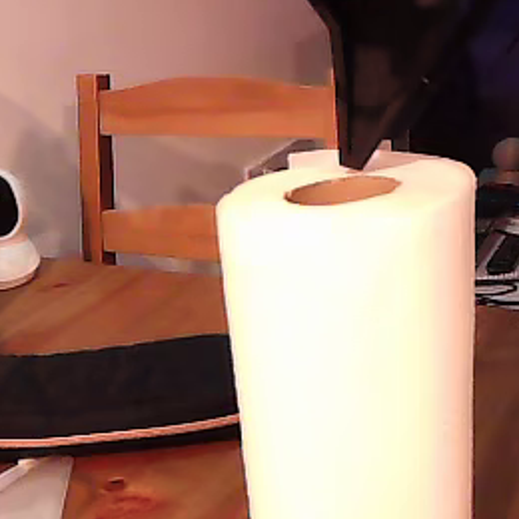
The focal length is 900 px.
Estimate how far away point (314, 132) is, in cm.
87.3
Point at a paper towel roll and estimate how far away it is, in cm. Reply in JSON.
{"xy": [348, 270], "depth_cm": 33.0}
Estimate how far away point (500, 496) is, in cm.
51.9
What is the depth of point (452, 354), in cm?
35.8
